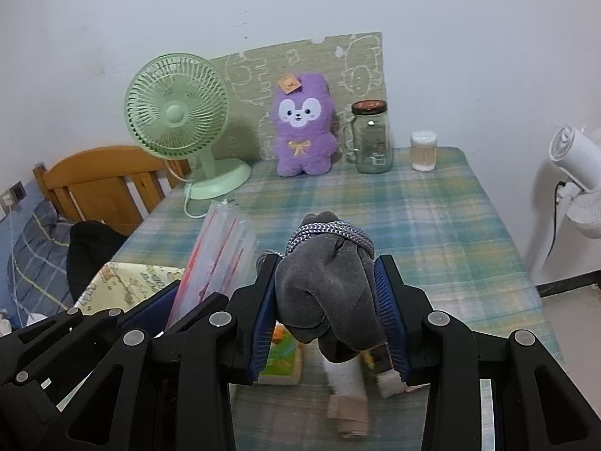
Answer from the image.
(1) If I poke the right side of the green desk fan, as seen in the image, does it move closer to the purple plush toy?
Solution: no
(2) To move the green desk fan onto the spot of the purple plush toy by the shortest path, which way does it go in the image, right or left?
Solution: right
